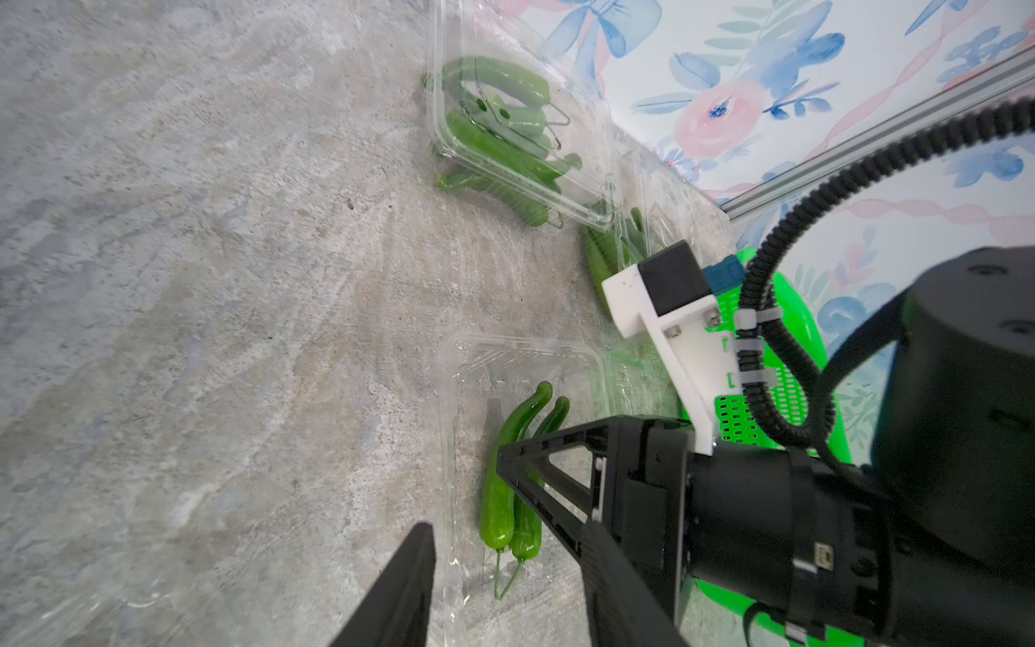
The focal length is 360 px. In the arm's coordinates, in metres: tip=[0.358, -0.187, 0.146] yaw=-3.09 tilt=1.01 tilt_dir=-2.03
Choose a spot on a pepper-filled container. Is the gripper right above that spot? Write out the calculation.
Pepper-filled container: pixel (523, 129)
Spot straight below the gripper: (359, 504)
Offset right in the picture ~ 0.077 m
Offset up in the picture ~ 0.254 m
Picture right, in the arm's axes = (cos(yaw), sin(yaw)) = (cos(-3.09), sin(-3.09)) = (-0.999, -0.052)
Picture up, in the arm's axes = (-sin(yaw), cos(yaw)) = (0.052, -0.999)
Move = offset right * picture right + offset up * picture up = 0.077 * (-0.999, -0.052) + 0.254 * (0.052, -0.999) = (-0.064, -0.258) m
New position = tip + move = (0.358, -0.187) + (-0.064, -0.258) = (0.294, -0.445) m
Length of the move = sqrt((-0.064)**2 + (-0.258)**2) = 0.266 m
Lined up (within 0.02 m)? 0.266 >= 0.02, so no
